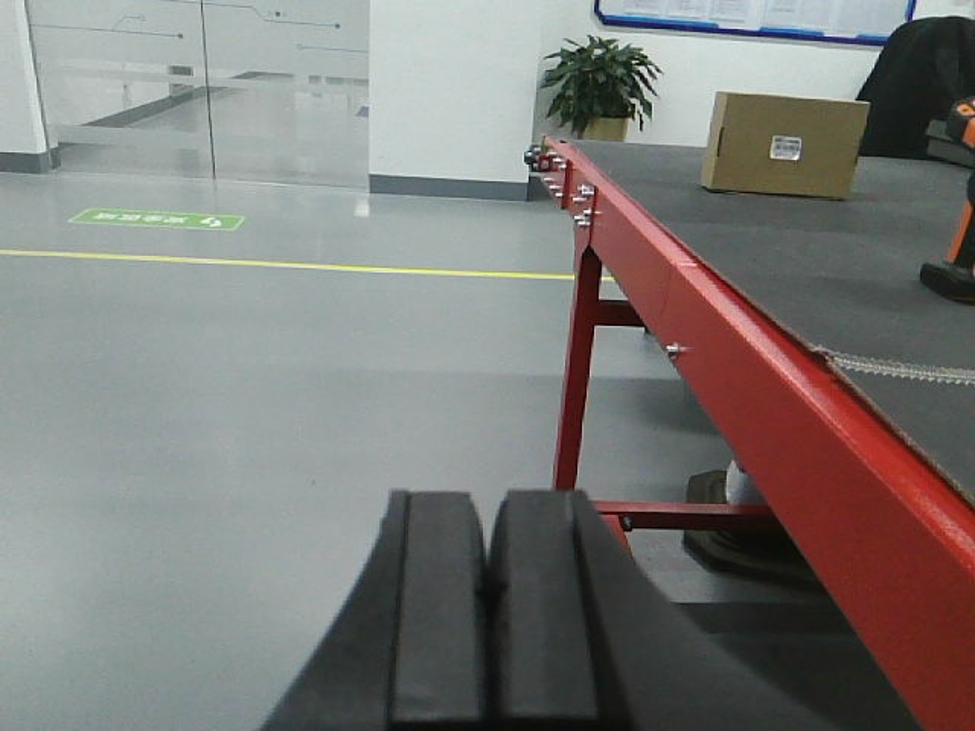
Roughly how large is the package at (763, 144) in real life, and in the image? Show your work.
Real size ~ 22.2 cm
Opposite edges: (708, 140), (856, 151)
Size in pixels = sqrt((856 - 708)**2 + (151 - 140)**2) = 148 px
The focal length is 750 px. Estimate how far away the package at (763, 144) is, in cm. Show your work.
Distance from the camera = focal length * real size / size in pixels = 750 * 22.2 / 148 = 112.5 cm
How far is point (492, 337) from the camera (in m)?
2.485
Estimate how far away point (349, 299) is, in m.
2.708
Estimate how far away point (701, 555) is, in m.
1.519
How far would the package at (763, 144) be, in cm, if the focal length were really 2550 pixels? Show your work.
Distance from the camera = focal length * real size / size in pixels = 2550 * 22.2 / 148 = 382.5 cm
